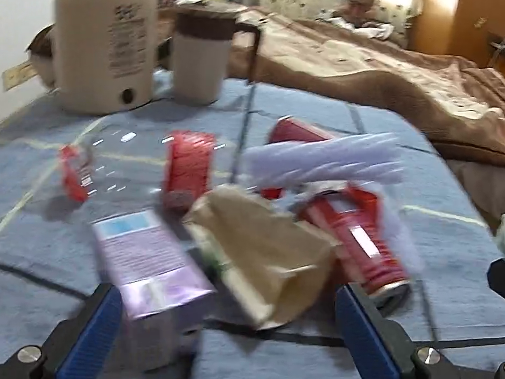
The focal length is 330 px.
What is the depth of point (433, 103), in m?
0.646
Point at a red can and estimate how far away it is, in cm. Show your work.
Position in the image: (191, 149)
Opposite edges: (182, 211), (192, 132)
Size in pixels = sqrt((192 - 182)^2 + (211 - 132)^2) = 80 px
Actual size: about 5.7 cm
Distance = focal length * actual size / size in pixels = 330 * 5.7 / 80 = 23.5 cm
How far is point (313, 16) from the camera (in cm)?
236.2
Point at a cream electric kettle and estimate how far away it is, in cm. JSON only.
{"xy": [104, 32], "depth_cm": 32.4}
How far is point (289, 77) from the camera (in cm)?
65.0
